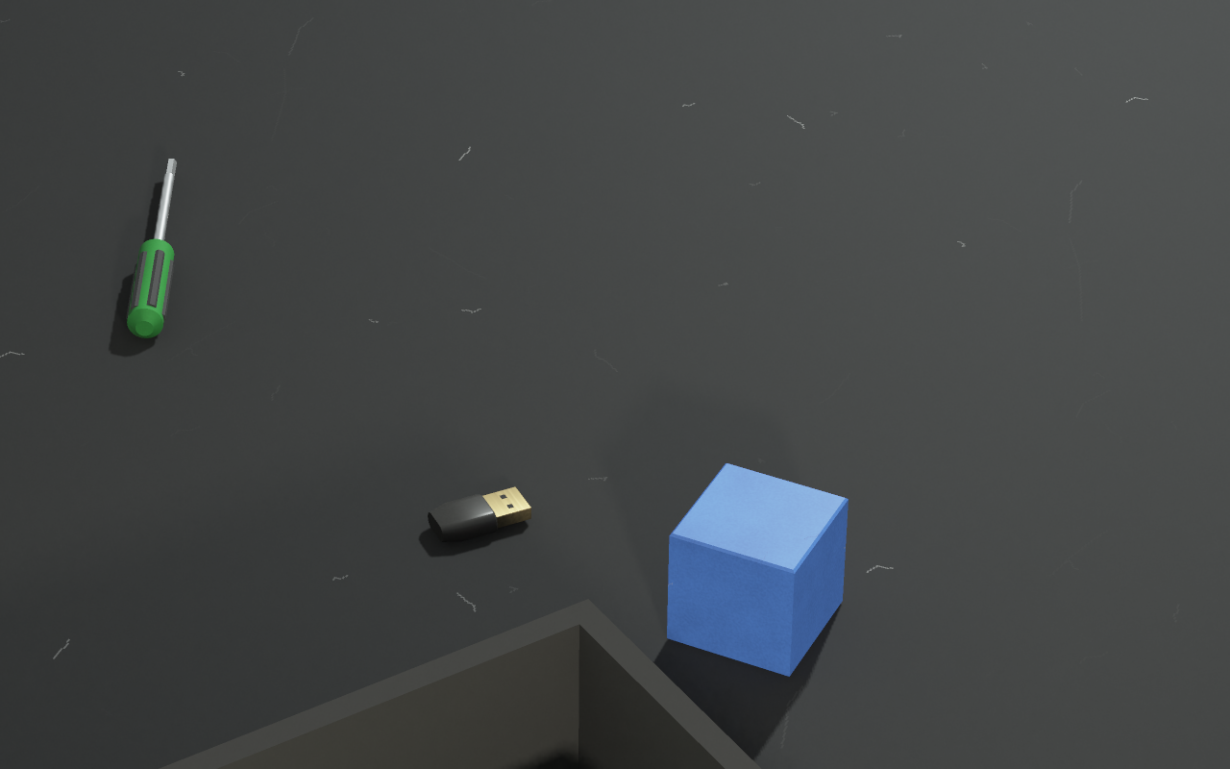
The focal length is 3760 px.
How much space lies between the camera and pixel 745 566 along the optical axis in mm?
1080

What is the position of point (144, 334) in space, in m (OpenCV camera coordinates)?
(-0.154, -0.016, 1.228)

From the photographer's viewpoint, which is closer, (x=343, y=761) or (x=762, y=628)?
(x=343, y=761)

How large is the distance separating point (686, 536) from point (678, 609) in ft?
0.088

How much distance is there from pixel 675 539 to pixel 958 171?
28.5 cm

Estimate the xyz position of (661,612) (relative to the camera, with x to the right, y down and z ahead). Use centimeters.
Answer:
(1.4, 6.8, 111.9)

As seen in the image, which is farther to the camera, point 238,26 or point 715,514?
point 238,26

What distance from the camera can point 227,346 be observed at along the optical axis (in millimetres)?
1230

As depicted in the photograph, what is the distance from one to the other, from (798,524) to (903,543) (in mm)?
68

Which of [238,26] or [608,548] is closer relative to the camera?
[608,548]

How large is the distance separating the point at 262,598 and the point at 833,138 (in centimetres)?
32.2

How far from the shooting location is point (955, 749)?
107.0 cm

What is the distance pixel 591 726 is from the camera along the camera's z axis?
1009 mm

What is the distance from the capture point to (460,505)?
1.149m

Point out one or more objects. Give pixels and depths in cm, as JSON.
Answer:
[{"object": "cube", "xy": [756, 569], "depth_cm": 107.8}, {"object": "screwdriver", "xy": [153, 271], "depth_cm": 124.4}]

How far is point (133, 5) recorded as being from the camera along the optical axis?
4.636 feet

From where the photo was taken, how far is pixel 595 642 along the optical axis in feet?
3.251

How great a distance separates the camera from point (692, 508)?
3.595ft
